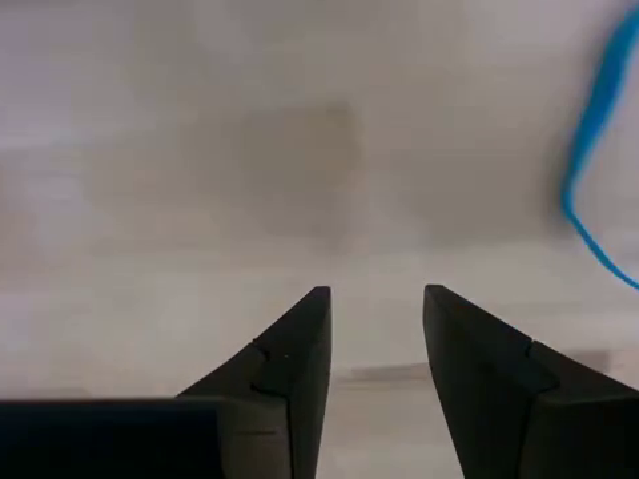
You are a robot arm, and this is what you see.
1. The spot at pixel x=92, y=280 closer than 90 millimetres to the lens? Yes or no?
No.
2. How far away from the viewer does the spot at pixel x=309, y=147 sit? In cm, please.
Roughly 11.0 centimetres.
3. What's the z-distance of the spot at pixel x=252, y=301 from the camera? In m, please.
The spot at pixel x=252, y=301 sits about 0.137 metres away.
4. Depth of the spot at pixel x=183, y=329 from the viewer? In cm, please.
Maybe 14.7 centimetres.
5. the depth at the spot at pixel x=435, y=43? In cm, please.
It's roughly 9.4 centimetres from the lens.
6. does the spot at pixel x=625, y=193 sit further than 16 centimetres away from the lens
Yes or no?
No.
